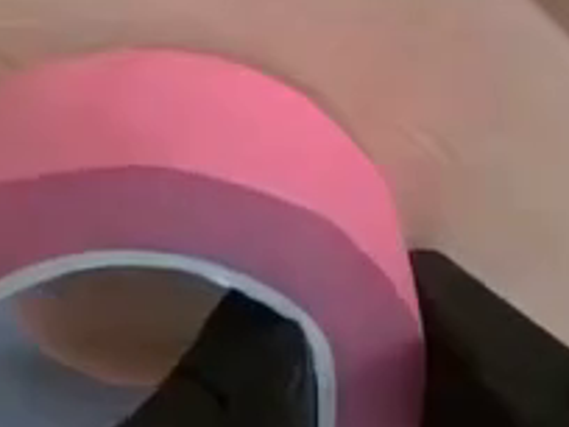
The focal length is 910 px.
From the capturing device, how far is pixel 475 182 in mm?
109

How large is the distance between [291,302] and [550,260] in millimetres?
43

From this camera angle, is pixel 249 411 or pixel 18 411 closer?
pixel 249 411

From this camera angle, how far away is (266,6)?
100mm

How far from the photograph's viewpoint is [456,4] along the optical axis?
3.79 inches

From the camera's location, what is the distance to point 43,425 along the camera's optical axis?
0.372ft

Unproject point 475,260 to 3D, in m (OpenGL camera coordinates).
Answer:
(0.024, -0.006, -0.116)

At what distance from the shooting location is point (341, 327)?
89mm

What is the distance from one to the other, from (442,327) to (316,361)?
1.3cm

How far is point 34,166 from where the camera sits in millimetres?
84

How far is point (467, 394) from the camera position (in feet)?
0.256

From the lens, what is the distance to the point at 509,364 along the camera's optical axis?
0.077 metres

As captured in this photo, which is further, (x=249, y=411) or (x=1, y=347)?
(x=1, y=347)

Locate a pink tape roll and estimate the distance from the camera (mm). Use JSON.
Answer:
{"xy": [124, 227], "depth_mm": 84}

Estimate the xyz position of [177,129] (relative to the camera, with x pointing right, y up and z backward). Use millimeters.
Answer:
(-10, 8, -87)

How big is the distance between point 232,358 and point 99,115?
2.9cm
